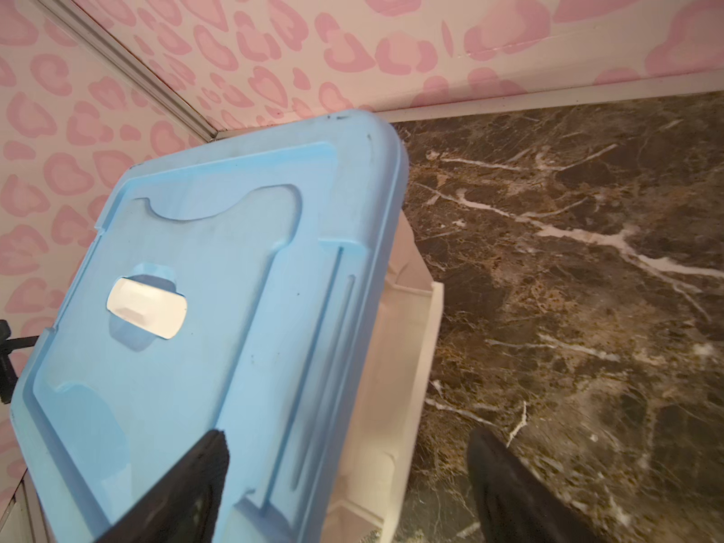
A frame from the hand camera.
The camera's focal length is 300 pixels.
Prompt: camera to point 509,518 distance pls
I need it in cm.
Response: That's 7.3 centimetres.

Prompt: Tell me the distance between the camera and point 544,382. I need it in cm.
Response: Maybe 22.9 centimetres.

Prompt: Give me the depth of point 104,483. I need it in cm.
Response: It's roughly 15.4 centimetres from the lens.

Prompt: Would you say point 10,300 or point 636,500 is farther from the camera?
Response: That would be point 10,300.

Prompt: Which one's nearer, point 283,419 or point 576,18?
Response: The nearer one is point 283,419.

Prompt: Give an estimate of the distance between point 283,419 and point 104,483. I need it in cm.
Response: They're about 13.2 centimetres apart.

